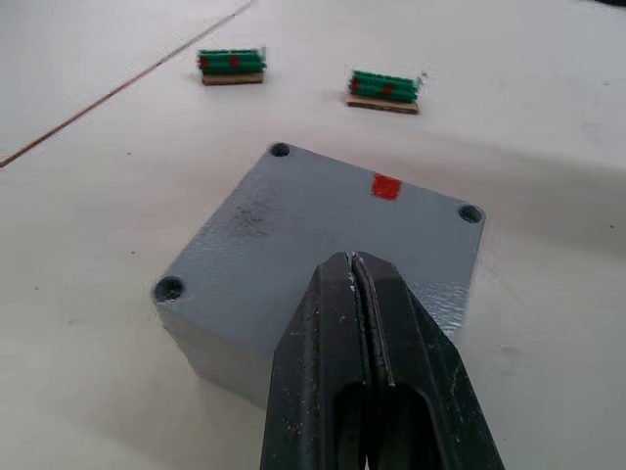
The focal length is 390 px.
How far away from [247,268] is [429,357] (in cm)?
6.0

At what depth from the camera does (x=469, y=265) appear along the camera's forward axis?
11.2cm

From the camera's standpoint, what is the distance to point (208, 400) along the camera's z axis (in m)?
0.133

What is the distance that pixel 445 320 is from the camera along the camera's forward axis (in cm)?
9.9

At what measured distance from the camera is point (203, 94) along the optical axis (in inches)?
10.43

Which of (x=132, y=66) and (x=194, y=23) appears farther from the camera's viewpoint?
(x=194, y=23)

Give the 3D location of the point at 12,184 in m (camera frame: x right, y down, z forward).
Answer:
(-0.156, -0.026, 0.197)

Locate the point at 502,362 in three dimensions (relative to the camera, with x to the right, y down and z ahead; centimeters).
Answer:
(7.3, 5.0, 14.9)

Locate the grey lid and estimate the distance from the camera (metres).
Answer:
(292, 220), 0.121 metres

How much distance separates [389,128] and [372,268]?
18.7cm

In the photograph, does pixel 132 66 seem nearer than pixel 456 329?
No

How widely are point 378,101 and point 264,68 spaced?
0.086 meters

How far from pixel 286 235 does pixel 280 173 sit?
0.028m

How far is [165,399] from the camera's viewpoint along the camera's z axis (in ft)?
0.433

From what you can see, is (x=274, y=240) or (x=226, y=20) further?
(x=226, y=20)

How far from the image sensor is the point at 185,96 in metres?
0.262

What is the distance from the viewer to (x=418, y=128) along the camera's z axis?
0.256 m

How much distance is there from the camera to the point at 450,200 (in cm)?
12.8
